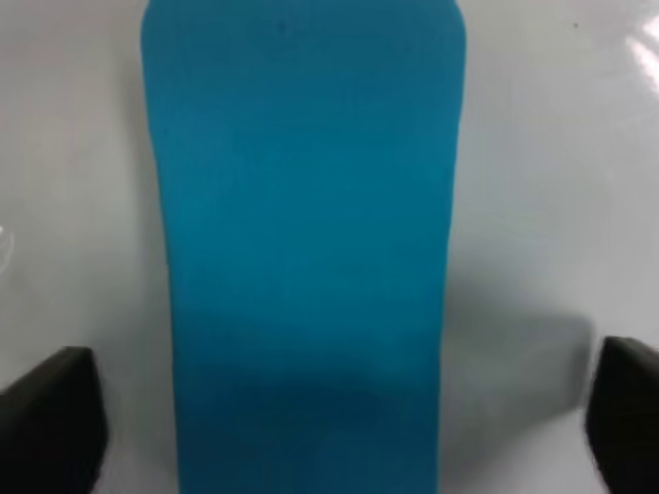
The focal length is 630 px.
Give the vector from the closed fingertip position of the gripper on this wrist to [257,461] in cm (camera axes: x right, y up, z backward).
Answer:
(-1.7, -1.1, -0.1)

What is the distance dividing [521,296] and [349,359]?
4.0 cm

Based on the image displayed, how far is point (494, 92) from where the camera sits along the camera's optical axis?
0.12 meters

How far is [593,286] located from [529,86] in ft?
0.14

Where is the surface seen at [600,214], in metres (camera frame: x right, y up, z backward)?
(0.054, 0.007, -0.126)

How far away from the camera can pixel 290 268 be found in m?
0.11

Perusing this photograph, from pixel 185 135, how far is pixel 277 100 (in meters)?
0.02

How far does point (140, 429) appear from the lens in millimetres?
133

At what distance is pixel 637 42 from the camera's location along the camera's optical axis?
0.12 metres

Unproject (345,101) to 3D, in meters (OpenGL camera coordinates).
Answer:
(0.002, 0.025, -0.105)

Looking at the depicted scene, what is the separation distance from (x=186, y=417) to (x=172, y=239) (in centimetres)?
3.4

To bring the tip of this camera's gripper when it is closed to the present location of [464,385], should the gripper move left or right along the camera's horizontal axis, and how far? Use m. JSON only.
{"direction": "right", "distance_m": 0.026}

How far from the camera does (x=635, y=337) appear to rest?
0.431 feet

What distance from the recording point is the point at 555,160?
0.405 feet

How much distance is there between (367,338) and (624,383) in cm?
4.5

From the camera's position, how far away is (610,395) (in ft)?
0.38

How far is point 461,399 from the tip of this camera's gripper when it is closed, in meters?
0.03

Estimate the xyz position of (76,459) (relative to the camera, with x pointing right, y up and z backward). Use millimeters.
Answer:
(-44, -36, -109)

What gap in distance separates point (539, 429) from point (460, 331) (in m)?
0.03

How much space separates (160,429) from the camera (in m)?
0.13

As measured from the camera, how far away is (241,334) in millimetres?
115
